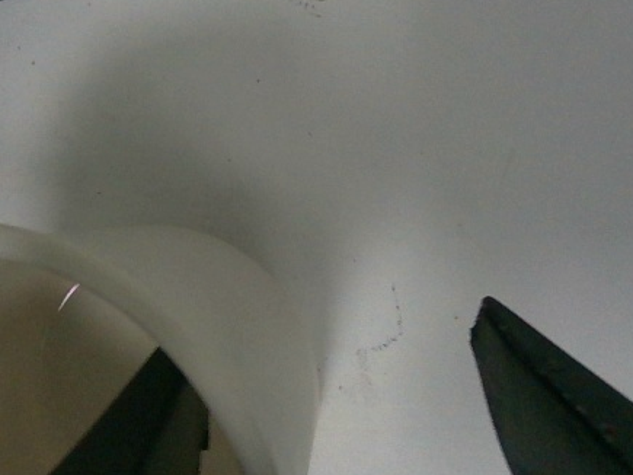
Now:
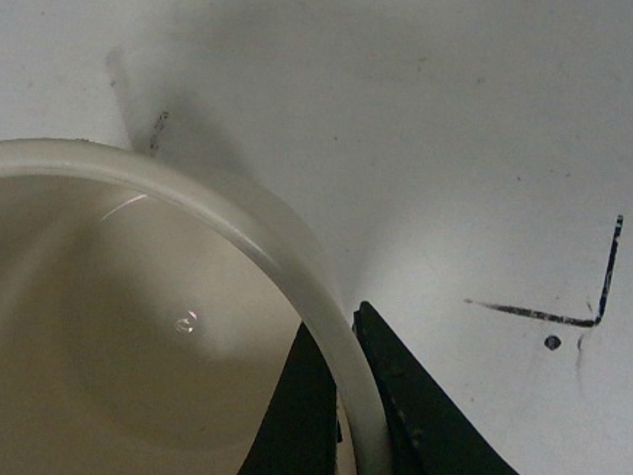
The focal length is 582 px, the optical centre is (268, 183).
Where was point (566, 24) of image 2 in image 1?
[41, 94]
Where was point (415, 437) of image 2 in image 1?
on the gripper
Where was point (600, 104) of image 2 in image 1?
[98, 156]
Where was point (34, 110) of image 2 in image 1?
out of view
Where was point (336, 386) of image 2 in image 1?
on the gripper
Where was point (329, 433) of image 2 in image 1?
on the gripper
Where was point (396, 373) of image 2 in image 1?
on the gripper
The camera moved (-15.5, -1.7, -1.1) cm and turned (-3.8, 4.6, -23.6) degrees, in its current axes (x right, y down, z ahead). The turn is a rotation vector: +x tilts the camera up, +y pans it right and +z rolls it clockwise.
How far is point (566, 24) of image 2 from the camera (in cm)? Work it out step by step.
Match in image 1: (41, 94)
Lens distortion: small
With the camera's turn undone = (41, 94) rotated by (3.8, -4.6, 23.6) degrees = (48, -47)
Disparity in x = 48 - 566 = -518 px
Pixels from centre = 48 - 268 = -220 px
Depth = (focal length × move right - pixels from centre × move ahead) / disparity = (582 × (-15.5) - (-220) × (-1.1)) / (-518) = (-9021 - 242) / (-518) = -9263 / (-518) = 17.9 cm
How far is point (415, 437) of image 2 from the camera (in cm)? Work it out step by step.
Match in image 1: it moves with the camera, so can't triangulate
Depth by eye ≈ 6.9 cm
